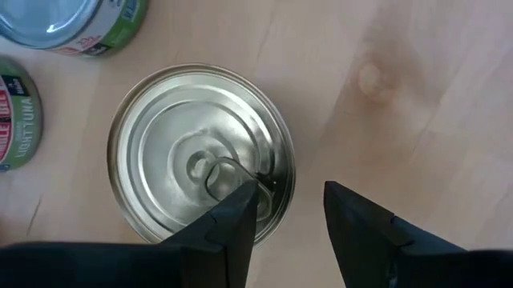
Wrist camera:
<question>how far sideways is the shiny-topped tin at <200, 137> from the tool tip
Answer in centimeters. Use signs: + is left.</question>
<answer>+3.3</answer>
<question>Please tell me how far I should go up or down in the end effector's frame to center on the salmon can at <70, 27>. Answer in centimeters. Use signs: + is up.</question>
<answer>+6.7</answer>
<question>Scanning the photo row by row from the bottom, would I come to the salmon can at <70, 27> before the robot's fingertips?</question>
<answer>no</answer>
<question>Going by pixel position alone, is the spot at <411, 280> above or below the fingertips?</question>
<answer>below</answer>
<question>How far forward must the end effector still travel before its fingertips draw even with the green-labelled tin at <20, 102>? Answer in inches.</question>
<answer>2.1</answer>
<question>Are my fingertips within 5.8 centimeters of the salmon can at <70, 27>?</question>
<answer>no</answer>
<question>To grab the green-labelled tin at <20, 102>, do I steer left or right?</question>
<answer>left</answer>
